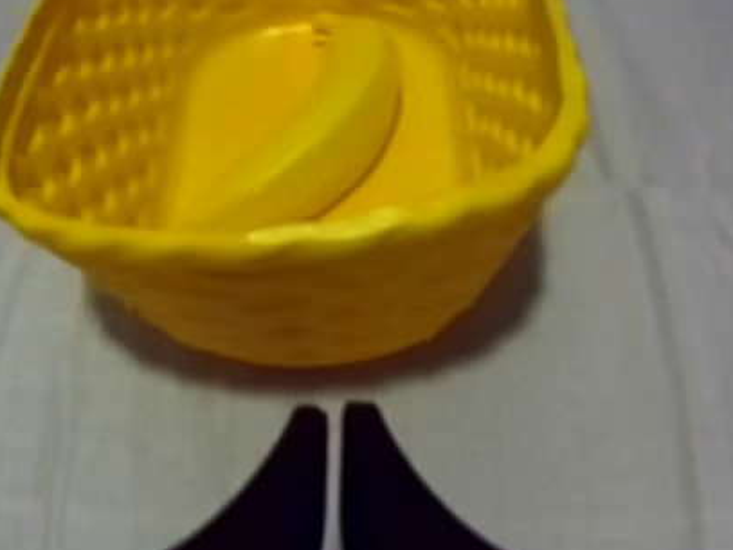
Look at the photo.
Which lies at a shorter distance from the camera: pixel (265, 249) or pixel (380, 166)? Tell me briefly.
Answer:
Pixel (265, 249), it seems.
What's the range from the camera to pixel (433, 247)? Tell me briefly.
Answer:
17.4 cm from the camera.
How far is pixel (532, 121) from me, looking through this camera? Tell me briefly.
Answer:
Somewhere near 23.1 cm.
Pixel (202, 385) is how far from the camera? Tell me briefly.
Answer:
The camera is 25.7 cm from pixel (202, 385).
For pixel (294, 87) and pixel (620, 309), which is farther from the camera? Tell me briefly.
Answer:
Pixel (294, 87) is more distant.
I need the actual distance from pixel (202, 385) to pixel (620, 309), not the on-screen one. Tell me briefly.
Answer:
I get 16.7 cm.
How far apart are pixel (532, 121) and pixel (294, 87) in real space, point to point? Tell me briefly.
Answer:
Roughly 14.0 cm in a straight line.
